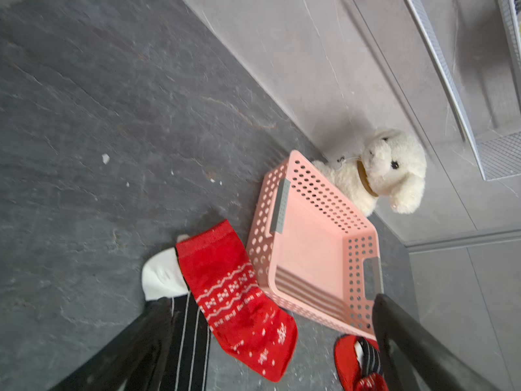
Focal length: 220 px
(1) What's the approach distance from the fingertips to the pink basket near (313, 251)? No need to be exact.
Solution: 276 millimeters or so.
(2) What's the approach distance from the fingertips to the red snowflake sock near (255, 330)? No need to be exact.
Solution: 108 millimeters or so.
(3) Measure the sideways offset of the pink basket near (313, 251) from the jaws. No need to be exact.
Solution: Close to 83 millimeters right.
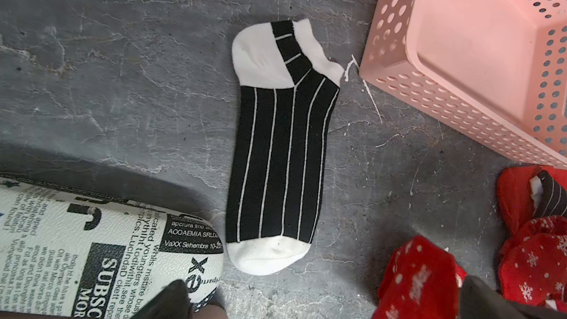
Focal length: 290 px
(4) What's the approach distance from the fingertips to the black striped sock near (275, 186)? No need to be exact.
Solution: 125 millimeters or so.
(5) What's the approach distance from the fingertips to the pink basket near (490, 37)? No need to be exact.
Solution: 318 millimeters or so.
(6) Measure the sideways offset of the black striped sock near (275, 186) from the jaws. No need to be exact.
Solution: Close to 39 millimeters left.
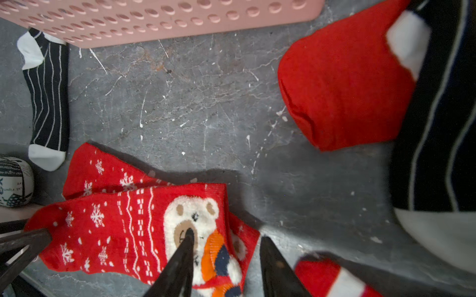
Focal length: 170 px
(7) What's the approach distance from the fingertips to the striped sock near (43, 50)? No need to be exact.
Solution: 198 millimeters or so.
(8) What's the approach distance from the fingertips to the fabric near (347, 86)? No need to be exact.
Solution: 57 millimeters or so.
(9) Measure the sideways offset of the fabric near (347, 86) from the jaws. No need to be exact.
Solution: Close to 80 millimeters right.
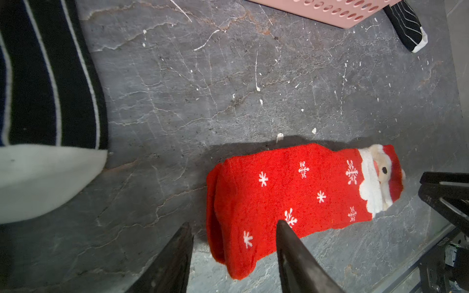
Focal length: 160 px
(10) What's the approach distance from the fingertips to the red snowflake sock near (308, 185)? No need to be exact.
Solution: 53 millimeters or so.
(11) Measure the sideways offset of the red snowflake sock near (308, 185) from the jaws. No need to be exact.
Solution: Close to 67 millimeters right.
